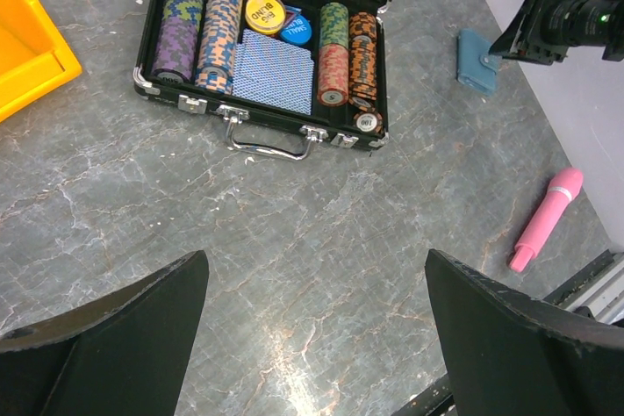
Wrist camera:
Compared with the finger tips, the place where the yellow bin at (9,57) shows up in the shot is higher.
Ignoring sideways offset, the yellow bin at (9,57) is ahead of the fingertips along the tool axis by 25.9 centimetres.
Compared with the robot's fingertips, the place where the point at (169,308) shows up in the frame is lower.
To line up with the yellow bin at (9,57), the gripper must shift left.
